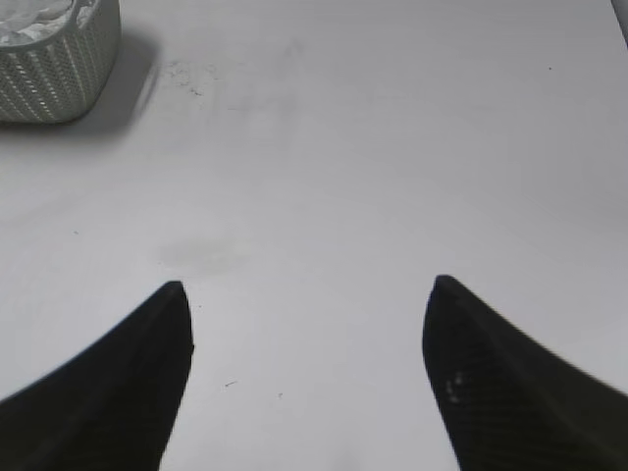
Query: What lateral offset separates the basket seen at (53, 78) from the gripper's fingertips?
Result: Left 0.179 m.
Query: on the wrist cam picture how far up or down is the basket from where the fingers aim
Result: Up 0.021 m.
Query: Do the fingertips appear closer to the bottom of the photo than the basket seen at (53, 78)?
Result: Yes.
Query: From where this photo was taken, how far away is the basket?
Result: 0.347 m.
